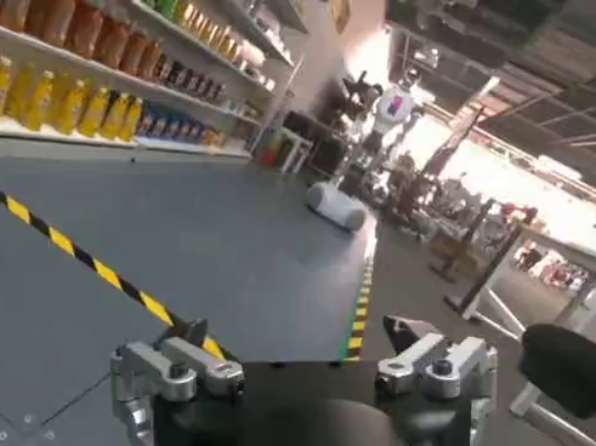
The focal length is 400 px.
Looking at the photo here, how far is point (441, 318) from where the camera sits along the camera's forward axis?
260.7cm

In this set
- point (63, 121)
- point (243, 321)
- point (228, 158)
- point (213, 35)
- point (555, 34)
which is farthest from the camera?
point (555, 34)

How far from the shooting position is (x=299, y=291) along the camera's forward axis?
1.698 m

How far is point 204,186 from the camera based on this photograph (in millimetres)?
2353

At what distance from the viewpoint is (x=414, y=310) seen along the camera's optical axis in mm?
2415

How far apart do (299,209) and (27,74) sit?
7.048 feet

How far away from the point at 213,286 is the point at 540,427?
160.9 centimetres

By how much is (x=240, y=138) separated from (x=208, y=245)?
2422 mm

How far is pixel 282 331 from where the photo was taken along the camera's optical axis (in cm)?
131.9

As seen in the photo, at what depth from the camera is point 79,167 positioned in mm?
1617

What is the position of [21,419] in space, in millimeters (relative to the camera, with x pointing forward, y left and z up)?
(609, 451, -321)

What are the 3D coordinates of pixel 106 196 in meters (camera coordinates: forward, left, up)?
(1.501, 0.748, 0.101)

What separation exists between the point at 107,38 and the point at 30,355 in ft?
4.597

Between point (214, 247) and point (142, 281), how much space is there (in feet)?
1.665

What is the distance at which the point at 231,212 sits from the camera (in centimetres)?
216.8

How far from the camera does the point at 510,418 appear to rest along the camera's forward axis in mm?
1704

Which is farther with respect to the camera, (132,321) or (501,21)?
(501,21)

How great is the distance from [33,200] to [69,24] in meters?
0.690

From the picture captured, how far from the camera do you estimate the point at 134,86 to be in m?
1.945

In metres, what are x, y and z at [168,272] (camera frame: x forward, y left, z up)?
(1.259, 0.422, -0.159)

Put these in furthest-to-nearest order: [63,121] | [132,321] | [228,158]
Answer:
[228,158], [63,121], [132,321]

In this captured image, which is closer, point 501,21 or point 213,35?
point 213,35

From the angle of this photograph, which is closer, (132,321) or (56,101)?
(132,321)
